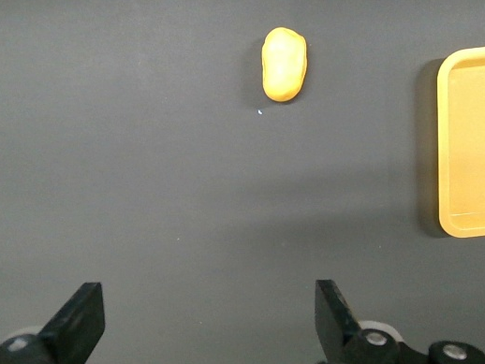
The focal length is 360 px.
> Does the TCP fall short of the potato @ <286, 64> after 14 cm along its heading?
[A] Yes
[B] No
[A]
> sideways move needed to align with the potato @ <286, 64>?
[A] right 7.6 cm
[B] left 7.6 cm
[A]
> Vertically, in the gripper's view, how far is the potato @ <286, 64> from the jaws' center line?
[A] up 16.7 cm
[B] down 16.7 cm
[A]
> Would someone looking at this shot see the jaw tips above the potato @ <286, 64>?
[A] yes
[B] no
[B]
